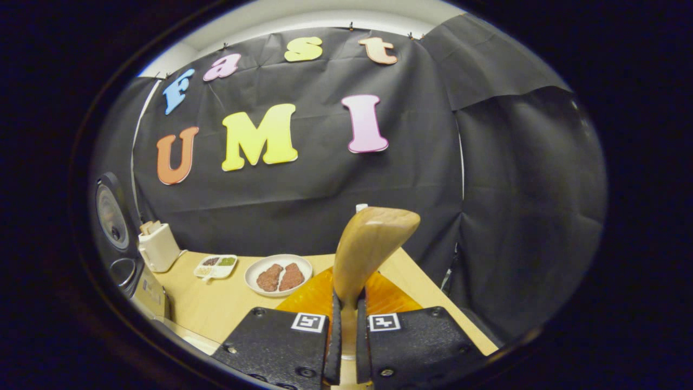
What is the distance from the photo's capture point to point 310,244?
2.433ft

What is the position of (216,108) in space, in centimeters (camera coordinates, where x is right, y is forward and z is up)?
(-62.7, 54.5, 49.8)

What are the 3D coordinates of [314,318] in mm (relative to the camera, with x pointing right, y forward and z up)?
(-15, 63, -64)

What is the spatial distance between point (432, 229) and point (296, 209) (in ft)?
2.054

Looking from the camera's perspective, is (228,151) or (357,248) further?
(228,151)

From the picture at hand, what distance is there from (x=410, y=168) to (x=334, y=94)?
1.638 feet

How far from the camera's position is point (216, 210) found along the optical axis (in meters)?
0.628

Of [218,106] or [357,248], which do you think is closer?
[357,248]

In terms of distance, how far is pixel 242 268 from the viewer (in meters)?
0.468

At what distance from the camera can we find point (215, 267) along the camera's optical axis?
0.428 m

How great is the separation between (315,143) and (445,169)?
586mm

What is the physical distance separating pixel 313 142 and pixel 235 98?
0.490m

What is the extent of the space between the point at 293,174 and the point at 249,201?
0.770 feet

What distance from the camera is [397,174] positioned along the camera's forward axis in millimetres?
707

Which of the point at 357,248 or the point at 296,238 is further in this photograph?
the point at 296,238

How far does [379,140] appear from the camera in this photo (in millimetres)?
675

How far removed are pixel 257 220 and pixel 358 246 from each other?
0.725m

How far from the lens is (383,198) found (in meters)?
0.725

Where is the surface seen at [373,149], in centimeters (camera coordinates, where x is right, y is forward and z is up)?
(10.9, 68.2, 22.8)

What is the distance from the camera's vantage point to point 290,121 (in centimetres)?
65.1

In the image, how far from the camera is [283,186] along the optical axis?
2.250 ft
